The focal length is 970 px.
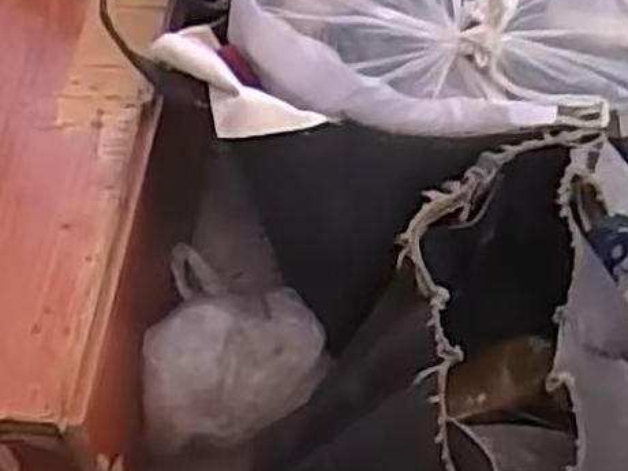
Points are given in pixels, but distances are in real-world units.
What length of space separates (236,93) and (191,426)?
252mm

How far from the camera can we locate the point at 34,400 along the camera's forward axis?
1.939ft

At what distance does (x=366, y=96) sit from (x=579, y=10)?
0.176m

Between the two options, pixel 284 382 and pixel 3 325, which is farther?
pixel 284 382

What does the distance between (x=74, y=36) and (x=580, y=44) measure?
1.390 ft

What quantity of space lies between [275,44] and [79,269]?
0.204m

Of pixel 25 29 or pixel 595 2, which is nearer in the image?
pixel 595 2

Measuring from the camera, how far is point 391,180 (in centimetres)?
76.1

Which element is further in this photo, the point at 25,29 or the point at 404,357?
the point at 25,29

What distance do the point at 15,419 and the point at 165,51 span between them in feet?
0.901

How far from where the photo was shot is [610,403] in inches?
22.44

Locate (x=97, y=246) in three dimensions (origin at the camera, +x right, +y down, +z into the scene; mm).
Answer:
(-147, 8, 664)

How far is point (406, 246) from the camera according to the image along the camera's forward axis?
22.53 inches

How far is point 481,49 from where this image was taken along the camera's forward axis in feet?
2.164

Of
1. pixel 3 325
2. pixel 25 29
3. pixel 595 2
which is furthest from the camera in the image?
pixel 25 29

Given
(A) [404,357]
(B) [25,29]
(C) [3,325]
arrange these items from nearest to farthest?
(A) [404,357] → (C) [3,325] → (B) [25,29]

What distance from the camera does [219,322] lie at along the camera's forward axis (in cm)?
75.6

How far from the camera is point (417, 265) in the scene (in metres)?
0.569

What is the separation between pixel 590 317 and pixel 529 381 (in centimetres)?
11.7

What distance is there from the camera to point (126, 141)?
743mm

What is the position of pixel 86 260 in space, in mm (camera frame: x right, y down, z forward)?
(-153, 17, 660)

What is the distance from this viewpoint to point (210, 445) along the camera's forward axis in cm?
73.9

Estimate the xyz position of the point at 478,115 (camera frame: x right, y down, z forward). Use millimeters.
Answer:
(113, -82, 661)
